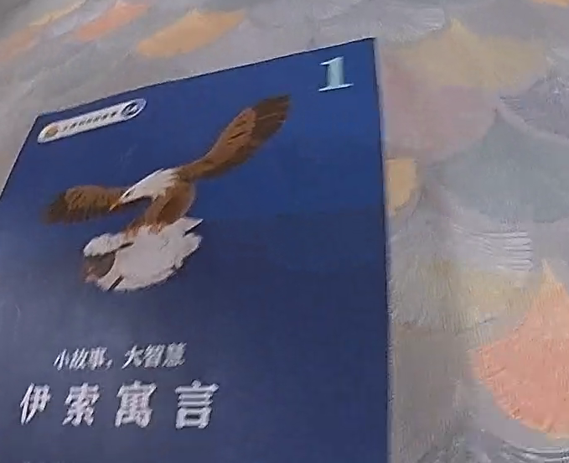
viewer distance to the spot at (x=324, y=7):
24.5cm
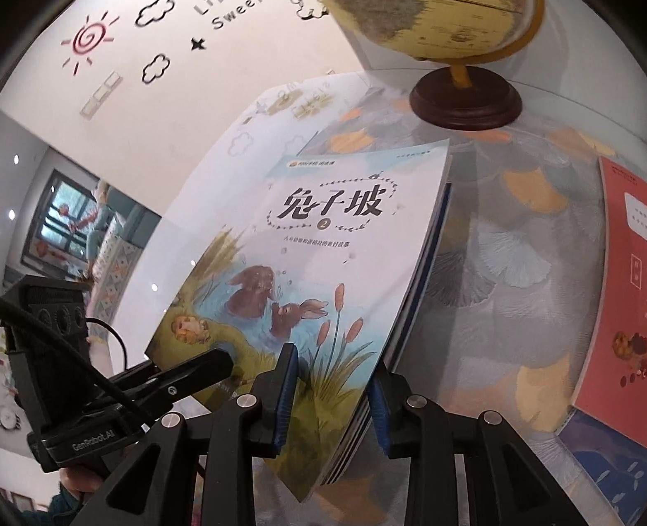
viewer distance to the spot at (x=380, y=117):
26.9cm
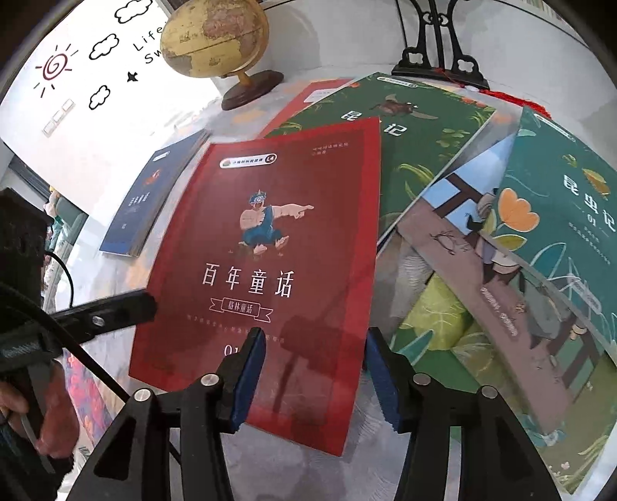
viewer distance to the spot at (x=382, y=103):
18.4cm
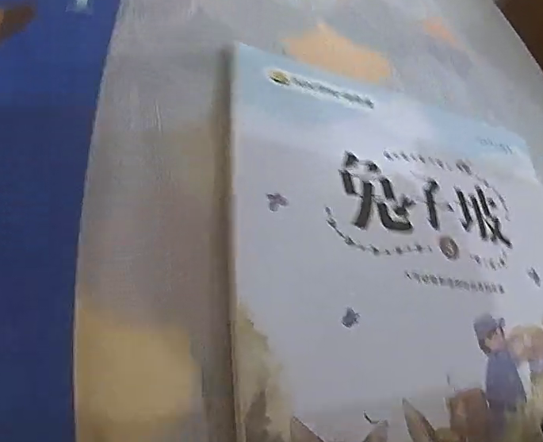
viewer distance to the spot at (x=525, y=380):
17.3cm
